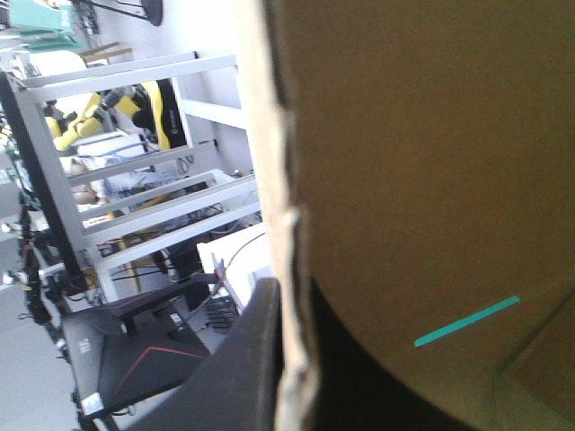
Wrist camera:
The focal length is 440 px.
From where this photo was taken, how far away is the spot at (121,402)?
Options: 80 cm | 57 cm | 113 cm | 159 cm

113 cm

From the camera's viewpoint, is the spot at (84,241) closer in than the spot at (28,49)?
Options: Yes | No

Yes

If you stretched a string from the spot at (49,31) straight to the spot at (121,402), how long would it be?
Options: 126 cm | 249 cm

249 cm

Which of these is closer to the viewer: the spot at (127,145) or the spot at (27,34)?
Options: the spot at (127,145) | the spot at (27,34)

the spot at (27,34)

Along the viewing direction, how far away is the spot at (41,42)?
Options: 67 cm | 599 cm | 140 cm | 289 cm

289 cm

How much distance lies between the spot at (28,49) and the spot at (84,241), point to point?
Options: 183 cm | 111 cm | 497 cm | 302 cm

183 cm

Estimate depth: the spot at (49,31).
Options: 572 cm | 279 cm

279 cm

